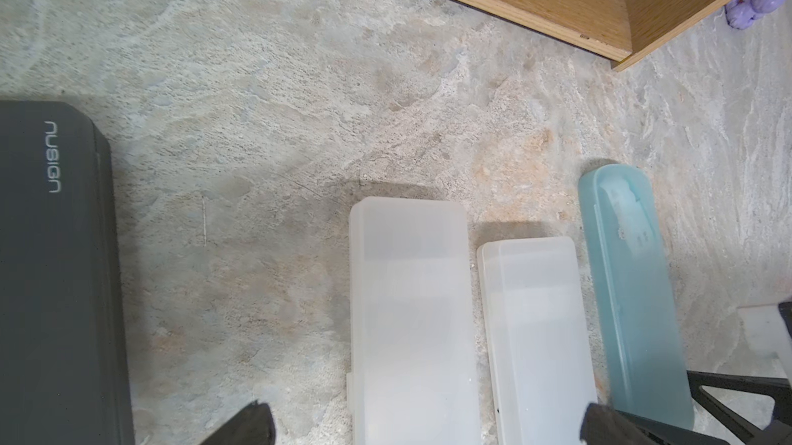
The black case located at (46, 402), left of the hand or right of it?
left
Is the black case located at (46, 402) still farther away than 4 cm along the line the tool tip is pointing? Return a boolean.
false
